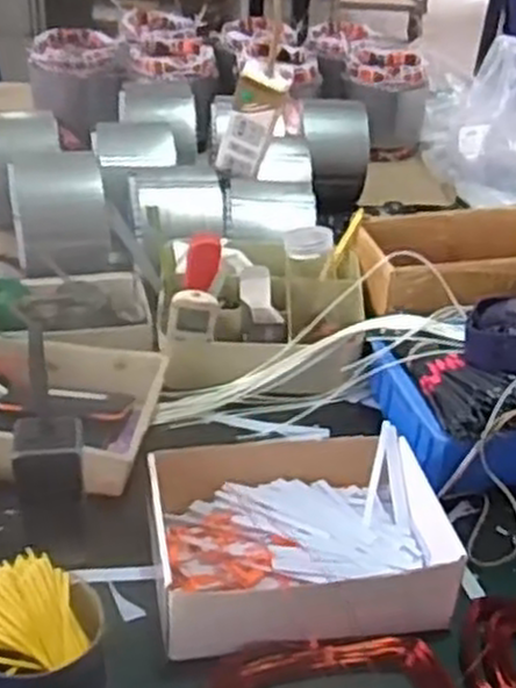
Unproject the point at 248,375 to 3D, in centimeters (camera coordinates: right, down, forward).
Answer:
(-1.1, 3.6, 95.5)

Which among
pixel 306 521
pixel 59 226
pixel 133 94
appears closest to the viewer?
pixel 306 521

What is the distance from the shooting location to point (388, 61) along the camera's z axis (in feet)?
5.415

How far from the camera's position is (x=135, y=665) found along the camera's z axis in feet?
2.118

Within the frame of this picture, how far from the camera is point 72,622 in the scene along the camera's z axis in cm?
63.1

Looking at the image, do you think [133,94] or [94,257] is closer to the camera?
[94,257]

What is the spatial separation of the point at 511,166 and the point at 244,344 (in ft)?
2.551

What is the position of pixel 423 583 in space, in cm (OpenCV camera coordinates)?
(13.8, 20.0, 70.0)

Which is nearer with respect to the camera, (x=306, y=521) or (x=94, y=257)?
(x=306, y=521)

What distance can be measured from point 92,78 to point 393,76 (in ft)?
1.722

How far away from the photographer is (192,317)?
2.965ft

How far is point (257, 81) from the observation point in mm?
1032

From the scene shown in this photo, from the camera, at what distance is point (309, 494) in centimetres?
78.6

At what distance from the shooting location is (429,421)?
830mm

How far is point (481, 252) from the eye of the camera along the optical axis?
1104mm

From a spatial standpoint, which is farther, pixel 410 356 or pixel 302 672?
pixel 410 356

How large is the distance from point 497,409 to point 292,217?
0.405 m

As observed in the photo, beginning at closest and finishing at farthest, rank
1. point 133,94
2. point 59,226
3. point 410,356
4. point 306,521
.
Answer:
point 306,521
point 410,356
point 59,226
point 133,94

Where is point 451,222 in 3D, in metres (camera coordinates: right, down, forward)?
(0.239, -0.149, 1.070)

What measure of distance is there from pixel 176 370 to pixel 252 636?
348mm

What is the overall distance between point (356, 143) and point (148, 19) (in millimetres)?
584

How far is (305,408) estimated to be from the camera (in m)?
0.942

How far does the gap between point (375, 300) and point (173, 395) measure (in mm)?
263
